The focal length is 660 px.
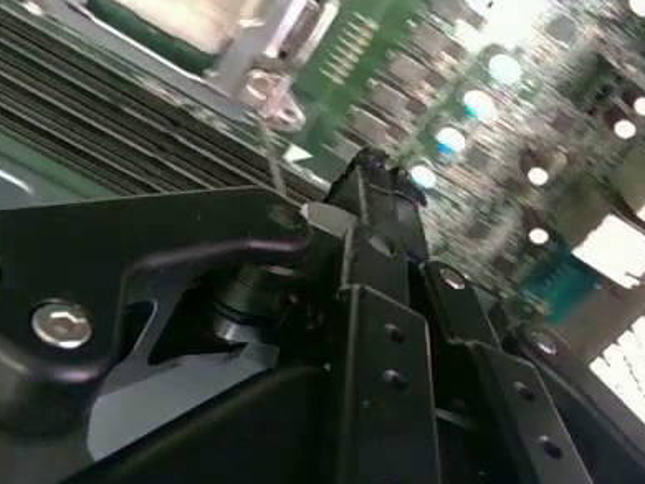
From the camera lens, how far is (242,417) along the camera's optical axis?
0.248ft

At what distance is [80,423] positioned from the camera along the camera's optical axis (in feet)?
0.234

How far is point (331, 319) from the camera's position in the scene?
99mm

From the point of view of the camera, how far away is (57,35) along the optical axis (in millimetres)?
196

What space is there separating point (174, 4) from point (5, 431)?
0.144 m

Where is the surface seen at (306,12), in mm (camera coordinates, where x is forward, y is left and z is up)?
(185, 4, 65)

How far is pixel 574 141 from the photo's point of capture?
0.671 feet

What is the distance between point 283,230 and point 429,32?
104 mm

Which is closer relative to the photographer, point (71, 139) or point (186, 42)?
point (186, 42)

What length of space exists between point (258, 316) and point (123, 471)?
49mm

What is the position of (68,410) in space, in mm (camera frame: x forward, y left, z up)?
(68, 26, -18)

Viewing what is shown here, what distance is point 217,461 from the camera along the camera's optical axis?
68 millimetres

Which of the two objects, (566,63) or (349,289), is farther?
(566,63)

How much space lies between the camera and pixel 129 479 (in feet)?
0.203

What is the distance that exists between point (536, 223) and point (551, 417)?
0.133 meters

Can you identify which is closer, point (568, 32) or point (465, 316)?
point (465, 316)

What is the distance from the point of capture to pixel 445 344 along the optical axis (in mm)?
104

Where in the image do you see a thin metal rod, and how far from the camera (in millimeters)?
(273, 156), 213 millimeters
